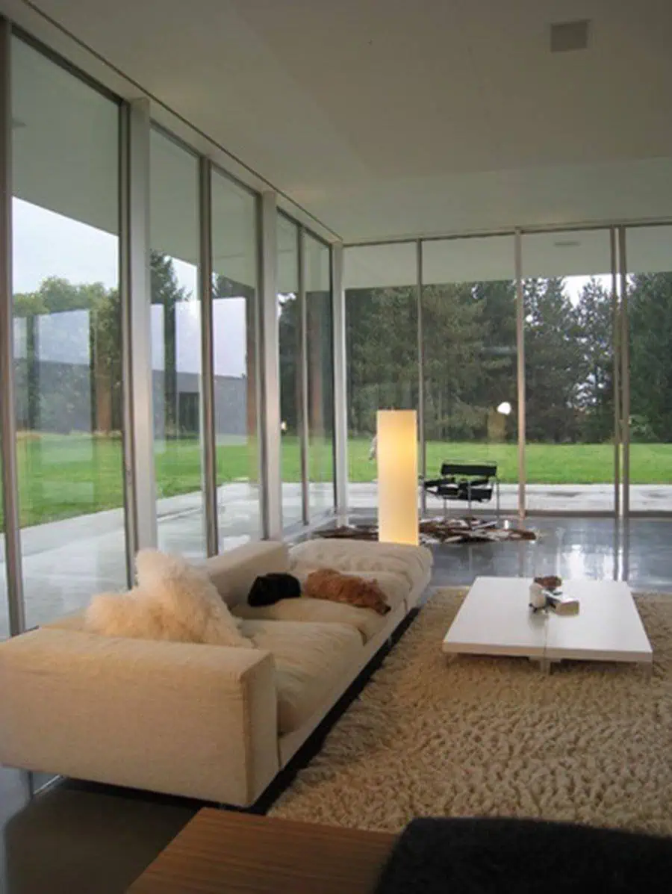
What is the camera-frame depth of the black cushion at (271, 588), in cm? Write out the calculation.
Edges: (247, 595), (300, 583)
Real span parallel to the image plane ≈ 27.6 cm
Span in pixels = √((300 - 247)² + (595 - 583)²) = 54 px
Focal length ≈ 800 px
Distance = focal length · real span / span in pixels = 800 · 27.6 / 54 = 408.9 cm
